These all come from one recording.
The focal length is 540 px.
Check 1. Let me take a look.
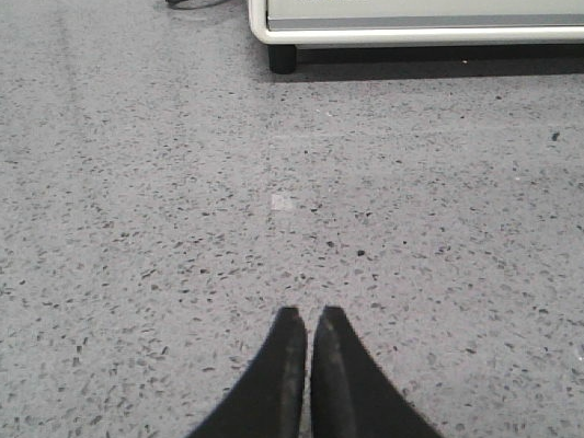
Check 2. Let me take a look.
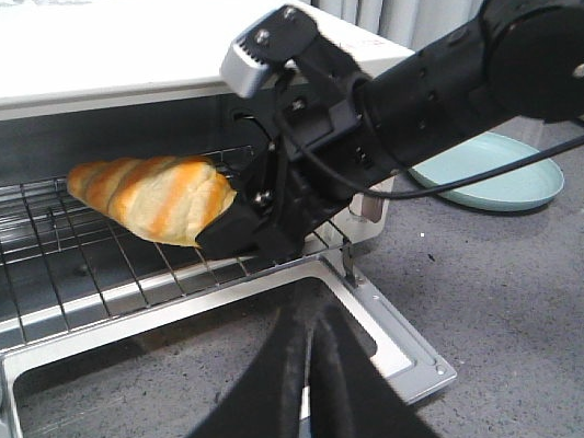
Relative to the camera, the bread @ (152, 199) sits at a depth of 36.3cm.
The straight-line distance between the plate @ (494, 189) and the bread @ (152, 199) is 43.7cm.
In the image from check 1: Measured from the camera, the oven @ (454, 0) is 30.1cm away.
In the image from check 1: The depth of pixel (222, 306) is 18.2cm.
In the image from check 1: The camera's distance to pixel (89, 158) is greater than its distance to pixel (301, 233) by 4.5cm.
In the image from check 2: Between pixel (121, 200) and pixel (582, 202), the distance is 53.5cm.
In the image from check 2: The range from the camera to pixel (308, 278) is 43.2cm.
